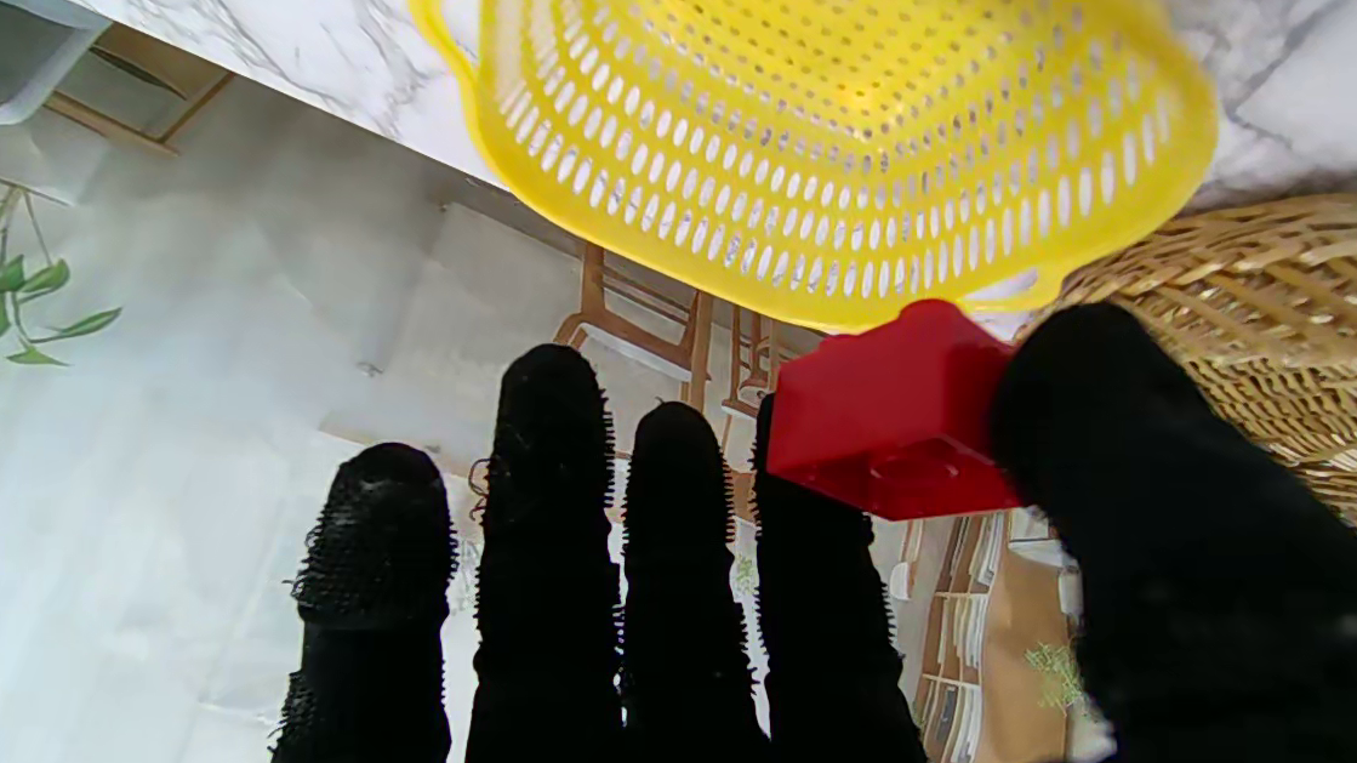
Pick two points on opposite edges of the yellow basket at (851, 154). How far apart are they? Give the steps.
Physical size ≈ 18.7 cm
Opposite edges: (488, 161), (1208, 161)
Apparent size = 1208 - 488 = 720 px
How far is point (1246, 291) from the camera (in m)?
0.201
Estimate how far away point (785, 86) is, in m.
0.226
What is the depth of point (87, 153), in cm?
49.9
